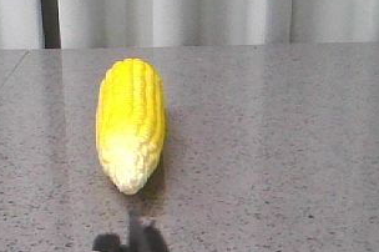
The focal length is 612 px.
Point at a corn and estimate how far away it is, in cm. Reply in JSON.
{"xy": [132, 124], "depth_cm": 38.2}
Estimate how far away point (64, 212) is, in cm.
36.1
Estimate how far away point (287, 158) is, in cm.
42.2
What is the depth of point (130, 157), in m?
0.354
